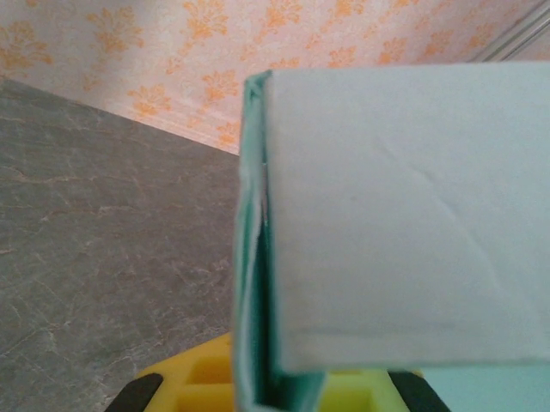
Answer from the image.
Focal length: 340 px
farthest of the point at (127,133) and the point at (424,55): The point at (424,55)
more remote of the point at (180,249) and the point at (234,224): The point at (234,224)
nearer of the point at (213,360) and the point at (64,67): The point at (213,360)
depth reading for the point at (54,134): 33 centimeters
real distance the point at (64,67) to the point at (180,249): 23 centimeters
